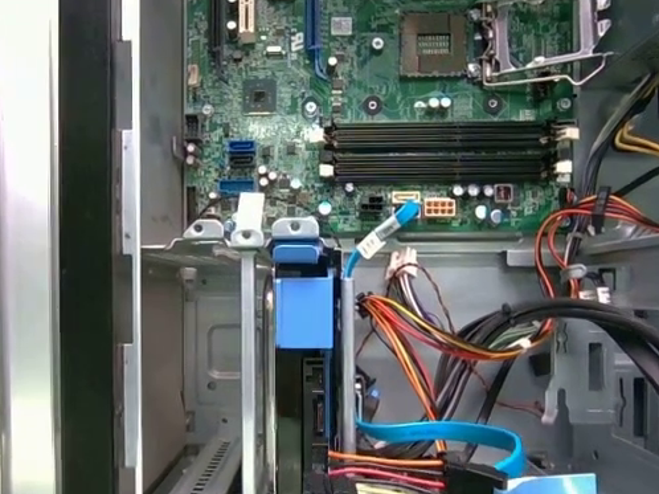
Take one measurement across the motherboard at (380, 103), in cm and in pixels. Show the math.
Physical size: about 24.7 cm
Edge pixels: (187, 103), (574, 103)
Apparent size = 574 - 187 = 387 px
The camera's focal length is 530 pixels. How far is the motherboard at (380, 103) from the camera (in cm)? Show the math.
Distance = focal length * physical size / apparent size = 530 * 24.7 / 387 = 33.8 cm
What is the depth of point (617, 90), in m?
0.34
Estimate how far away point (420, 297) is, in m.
0.34
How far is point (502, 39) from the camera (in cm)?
32.3
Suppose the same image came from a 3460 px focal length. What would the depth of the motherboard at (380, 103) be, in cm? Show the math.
Distance = focal length * physical size / apparent size = 3460 * 24.7 / 387 = 220.8 cm
